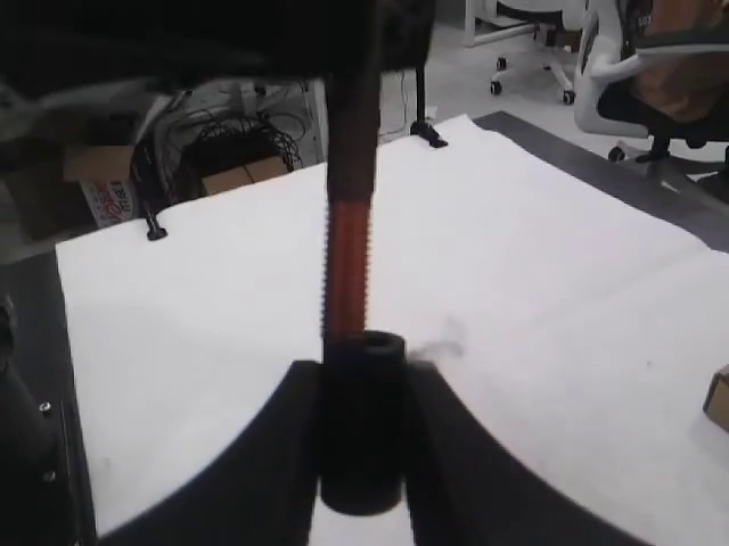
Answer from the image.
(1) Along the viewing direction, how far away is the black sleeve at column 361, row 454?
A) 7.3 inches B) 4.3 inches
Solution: B) 4.3 inches
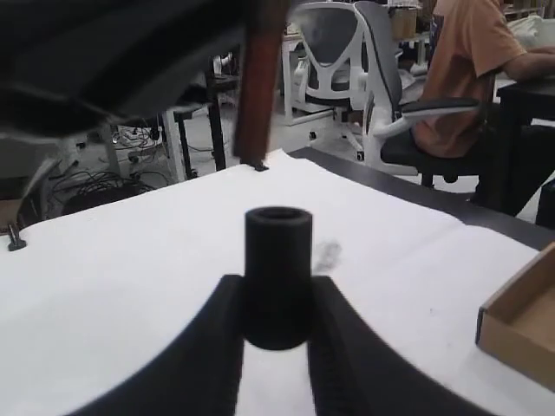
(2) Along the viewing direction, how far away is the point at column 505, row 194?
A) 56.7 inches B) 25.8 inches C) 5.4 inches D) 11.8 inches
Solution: A) 56.7 inches
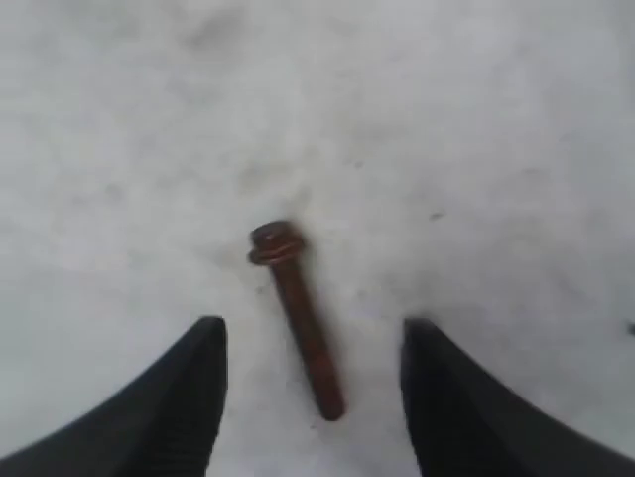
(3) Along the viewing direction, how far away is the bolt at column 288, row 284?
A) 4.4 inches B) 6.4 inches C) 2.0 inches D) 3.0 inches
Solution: B) 6.4 inches
